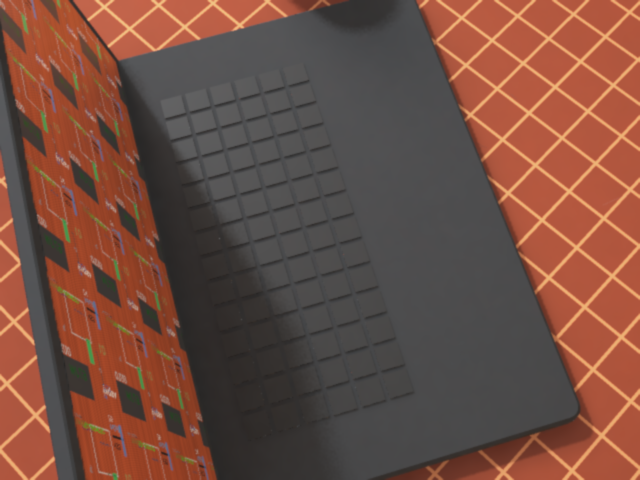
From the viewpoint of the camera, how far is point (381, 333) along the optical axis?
60.9cm

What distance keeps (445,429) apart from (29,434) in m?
0.273

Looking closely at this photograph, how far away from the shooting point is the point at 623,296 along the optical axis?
0.627m

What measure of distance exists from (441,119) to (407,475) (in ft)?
0.840

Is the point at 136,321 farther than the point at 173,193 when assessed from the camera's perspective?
No

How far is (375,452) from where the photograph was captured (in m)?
0.581

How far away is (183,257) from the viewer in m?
0.636

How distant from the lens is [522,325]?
0.609 metres

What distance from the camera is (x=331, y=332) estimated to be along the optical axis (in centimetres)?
61.1

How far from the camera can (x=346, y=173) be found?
65.6 cm

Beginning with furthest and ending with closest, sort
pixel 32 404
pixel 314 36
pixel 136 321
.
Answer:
pixel 314 36 > pixel 32 404 > pixel 136 321

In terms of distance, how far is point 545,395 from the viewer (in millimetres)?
591

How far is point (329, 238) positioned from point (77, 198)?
0.661 feet

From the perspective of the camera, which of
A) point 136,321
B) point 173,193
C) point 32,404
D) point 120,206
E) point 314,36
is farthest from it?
point 314,36

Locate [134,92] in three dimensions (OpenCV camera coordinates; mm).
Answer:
(-140, -111, 688)

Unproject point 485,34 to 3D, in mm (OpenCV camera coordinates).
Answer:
(129, -160, 712)

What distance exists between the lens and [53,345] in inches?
15.44

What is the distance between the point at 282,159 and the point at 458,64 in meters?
0.159

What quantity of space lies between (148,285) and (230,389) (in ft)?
0.296

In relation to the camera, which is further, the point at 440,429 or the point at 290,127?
the point at 290,127

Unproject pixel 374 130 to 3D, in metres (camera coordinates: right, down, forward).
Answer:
(0.040, -0.080, 0.669)

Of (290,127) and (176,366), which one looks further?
(290,127)

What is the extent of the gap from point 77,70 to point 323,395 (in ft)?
0.854
